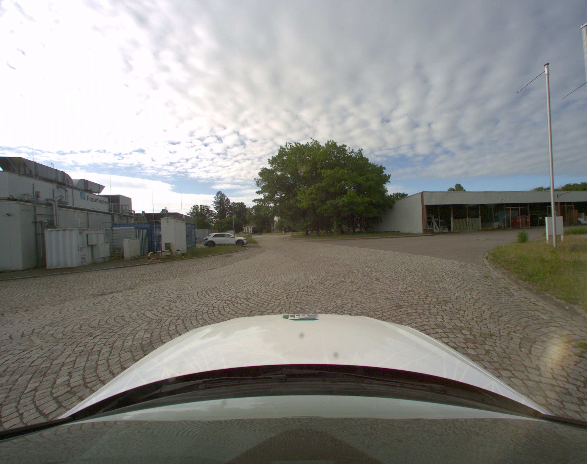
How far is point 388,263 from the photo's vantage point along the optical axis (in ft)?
28.2

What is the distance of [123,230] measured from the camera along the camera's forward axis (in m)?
15.5

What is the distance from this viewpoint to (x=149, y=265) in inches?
478

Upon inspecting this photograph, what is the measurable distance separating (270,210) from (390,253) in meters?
31.2

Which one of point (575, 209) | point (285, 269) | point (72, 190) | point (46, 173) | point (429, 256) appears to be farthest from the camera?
point (575, 209)

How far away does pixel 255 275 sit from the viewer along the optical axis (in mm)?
7596

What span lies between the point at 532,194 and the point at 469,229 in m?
13.3

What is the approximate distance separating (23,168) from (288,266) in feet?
55.0

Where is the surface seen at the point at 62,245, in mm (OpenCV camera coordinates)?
(-12399, 758, 11581)

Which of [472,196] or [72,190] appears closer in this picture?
[72,190]

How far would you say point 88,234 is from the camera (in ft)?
41.3

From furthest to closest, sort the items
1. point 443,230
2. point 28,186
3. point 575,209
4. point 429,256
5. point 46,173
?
point 575,209 > point 443,230 > point 46,173 > point 28,186 > point 429,256

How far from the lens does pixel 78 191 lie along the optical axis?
15.9 m

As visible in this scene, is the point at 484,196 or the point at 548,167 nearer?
the point at 548,167

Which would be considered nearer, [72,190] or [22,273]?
[22,273]

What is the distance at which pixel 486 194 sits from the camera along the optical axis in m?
31.6

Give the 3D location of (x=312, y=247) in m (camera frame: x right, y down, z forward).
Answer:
(1.30, 1.37, 18.63)

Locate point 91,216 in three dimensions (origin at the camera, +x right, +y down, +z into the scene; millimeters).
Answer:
(-15477, -1024, 16513)

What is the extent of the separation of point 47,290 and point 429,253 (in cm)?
1549

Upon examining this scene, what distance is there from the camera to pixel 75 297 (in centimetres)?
663

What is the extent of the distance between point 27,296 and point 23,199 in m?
8.38

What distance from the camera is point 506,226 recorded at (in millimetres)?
33027

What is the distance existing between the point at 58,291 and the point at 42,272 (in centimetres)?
557
